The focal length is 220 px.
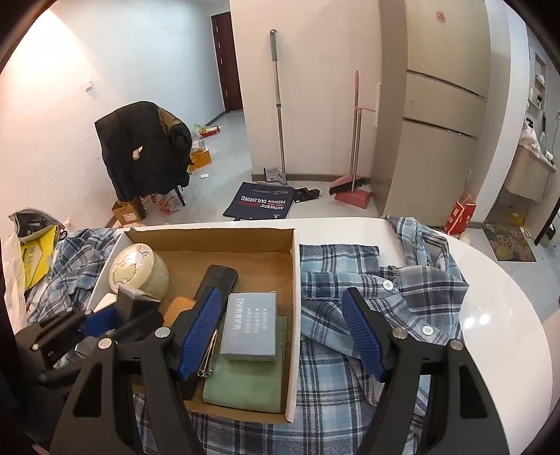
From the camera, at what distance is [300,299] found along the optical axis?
0.17m

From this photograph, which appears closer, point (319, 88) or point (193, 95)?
point (319, 88)

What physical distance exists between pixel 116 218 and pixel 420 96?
2407mm

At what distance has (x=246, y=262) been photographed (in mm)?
245

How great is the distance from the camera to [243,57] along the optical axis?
3.458 ft

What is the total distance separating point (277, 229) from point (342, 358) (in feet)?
0.48

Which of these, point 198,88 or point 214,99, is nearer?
point 198,88

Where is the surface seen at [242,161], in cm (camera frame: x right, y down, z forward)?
(-37.4, -72.9, 206.8)

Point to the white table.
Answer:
(508, 333)

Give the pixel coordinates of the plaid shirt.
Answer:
(368,298)

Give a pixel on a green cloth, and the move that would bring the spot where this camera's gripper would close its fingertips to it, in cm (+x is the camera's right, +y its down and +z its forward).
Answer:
[244, 385], offset (-3.1, 9.6, 2.3)

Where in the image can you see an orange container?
[178, 308]

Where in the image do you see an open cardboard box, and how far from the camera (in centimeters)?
(209,235), 23.9 centimeters

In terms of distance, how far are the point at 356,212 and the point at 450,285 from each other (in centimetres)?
128.7

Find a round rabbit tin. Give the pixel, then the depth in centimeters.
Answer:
(134,270), 19.3 centimeters

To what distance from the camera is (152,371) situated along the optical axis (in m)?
0.05

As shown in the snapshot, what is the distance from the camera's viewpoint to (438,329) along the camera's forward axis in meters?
0.15

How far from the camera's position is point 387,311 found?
189 millimetres

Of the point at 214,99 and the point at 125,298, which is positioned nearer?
the point at 125,298

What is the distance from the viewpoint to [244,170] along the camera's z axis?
6.315ft

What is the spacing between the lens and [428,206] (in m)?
1.12

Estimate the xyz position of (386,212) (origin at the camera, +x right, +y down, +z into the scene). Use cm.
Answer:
(67.4, -13.0, 122.4)

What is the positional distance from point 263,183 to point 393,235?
148.5cm
